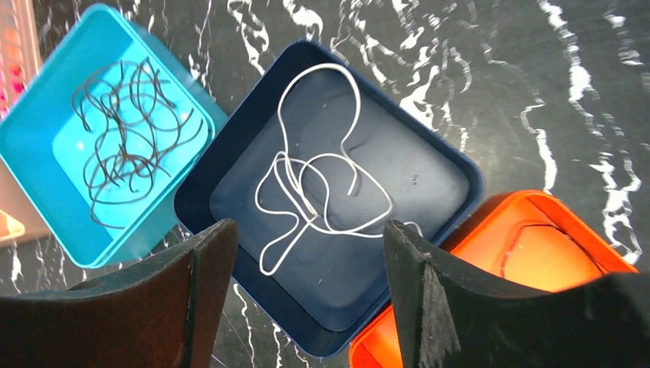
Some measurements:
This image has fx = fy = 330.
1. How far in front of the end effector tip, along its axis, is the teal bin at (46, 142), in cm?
~20.0cm
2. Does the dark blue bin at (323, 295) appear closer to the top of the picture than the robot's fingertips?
no
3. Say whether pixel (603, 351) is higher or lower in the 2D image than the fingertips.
lower
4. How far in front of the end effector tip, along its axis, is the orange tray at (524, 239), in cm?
~5.2cm
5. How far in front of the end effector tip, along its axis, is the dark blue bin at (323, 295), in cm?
~3.5cm
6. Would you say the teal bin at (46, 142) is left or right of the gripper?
left
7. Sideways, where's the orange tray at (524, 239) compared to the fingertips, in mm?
right by 166mm
